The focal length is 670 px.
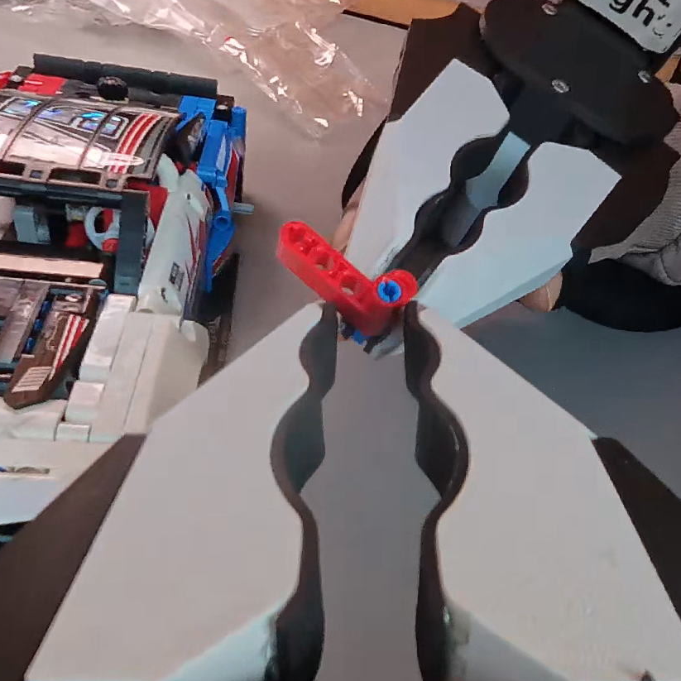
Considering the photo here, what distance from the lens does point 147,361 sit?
0.20m

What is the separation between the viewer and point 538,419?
97mm

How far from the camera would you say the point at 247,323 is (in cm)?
29.3

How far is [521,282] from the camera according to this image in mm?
171

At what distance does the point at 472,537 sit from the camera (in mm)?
78

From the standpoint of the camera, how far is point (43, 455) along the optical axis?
169 mm

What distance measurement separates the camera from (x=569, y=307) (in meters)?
0.33
